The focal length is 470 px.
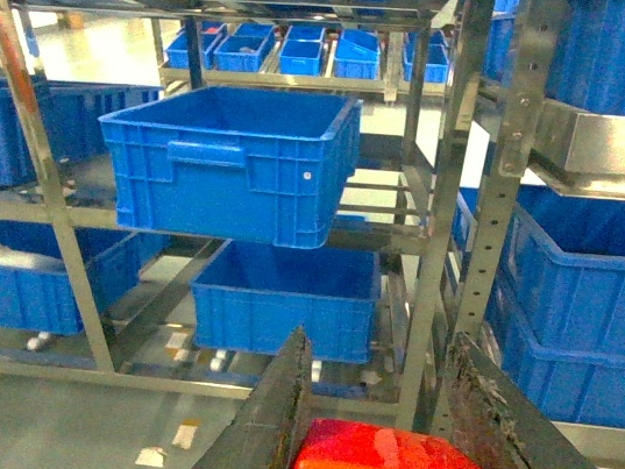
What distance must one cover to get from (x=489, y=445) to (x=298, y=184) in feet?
1.884

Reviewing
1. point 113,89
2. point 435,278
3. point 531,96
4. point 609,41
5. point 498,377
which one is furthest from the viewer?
point 113,89

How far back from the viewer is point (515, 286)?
911 mm

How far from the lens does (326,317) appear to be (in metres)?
1.039

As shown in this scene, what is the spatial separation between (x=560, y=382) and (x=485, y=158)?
16.10 inches

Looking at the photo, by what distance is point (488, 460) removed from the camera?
0.243 feet

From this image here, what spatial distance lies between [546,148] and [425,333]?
0.389m

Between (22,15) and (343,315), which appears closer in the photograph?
(22,15)

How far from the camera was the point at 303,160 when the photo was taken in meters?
0.620

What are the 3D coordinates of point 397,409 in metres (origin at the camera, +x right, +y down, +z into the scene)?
(0.178, 0.369, 0.972)

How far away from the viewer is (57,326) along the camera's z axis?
1.158 metres

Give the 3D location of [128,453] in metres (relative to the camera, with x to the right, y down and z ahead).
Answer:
(-0.461, 0.550, 1.186)

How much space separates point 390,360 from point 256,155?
728 millimetres

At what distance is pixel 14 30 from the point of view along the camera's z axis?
0.710 m

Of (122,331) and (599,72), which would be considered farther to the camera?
(122,331)

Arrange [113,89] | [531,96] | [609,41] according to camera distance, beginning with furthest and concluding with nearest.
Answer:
[113,89]
[531,96]
[609,41]

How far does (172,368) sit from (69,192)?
0.455m

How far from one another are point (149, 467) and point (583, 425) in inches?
38.43

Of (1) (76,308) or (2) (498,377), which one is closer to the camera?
(2) (498,377)

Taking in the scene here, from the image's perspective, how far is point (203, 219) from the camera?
0.686 m

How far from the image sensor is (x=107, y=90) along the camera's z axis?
116.2 cm

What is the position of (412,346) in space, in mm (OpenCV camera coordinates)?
(186, 210, 865)

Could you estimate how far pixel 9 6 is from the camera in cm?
70.0
